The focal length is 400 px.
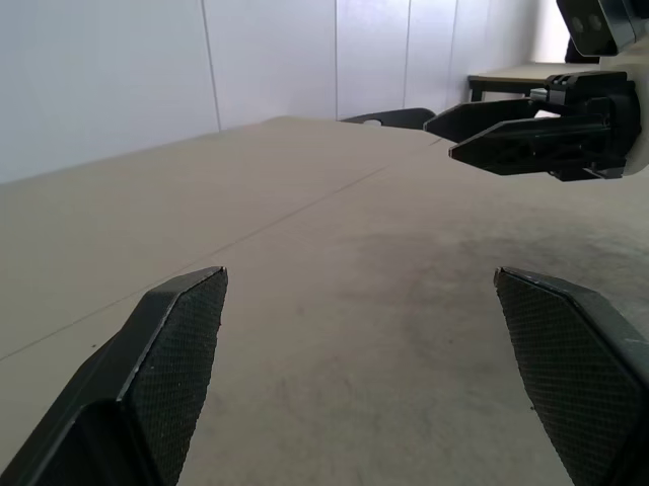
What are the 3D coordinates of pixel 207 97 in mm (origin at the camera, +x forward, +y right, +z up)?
(687, -206, 260)

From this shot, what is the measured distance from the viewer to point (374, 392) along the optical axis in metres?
0.184

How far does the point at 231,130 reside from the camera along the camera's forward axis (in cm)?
72.7

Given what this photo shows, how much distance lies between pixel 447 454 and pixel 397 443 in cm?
2.0

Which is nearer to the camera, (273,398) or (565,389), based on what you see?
(565,389)

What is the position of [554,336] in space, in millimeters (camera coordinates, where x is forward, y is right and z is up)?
(77, 45, -18)

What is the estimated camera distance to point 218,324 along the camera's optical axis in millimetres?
96

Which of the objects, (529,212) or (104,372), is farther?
(529,212)

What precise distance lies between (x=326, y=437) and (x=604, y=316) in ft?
0.411

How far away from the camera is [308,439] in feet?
0.534

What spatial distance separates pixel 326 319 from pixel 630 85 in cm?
19.5

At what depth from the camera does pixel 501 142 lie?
0.640 feet

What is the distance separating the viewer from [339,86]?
90.3 cm

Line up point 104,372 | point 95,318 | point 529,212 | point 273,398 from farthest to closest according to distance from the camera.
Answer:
point 529,212, point 95,318, point 273,398, point 104,372

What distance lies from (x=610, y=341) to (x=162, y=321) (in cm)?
7.5

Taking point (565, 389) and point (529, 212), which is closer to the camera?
point (565, 389)

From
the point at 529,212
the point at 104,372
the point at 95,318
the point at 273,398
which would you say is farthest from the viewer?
the point at 529,212

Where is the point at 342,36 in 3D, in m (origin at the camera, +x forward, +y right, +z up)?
(0.867, 0.035, 0.462)

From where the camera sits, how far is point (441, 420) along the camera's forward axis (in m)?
0.170

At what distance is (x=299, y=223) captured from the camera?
0.342 meters

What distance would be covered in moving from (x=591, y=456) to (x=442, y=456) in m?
0.100

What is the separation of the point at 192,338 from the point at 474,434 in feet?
0.444

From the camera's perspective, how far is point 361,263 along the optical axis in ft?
0.928
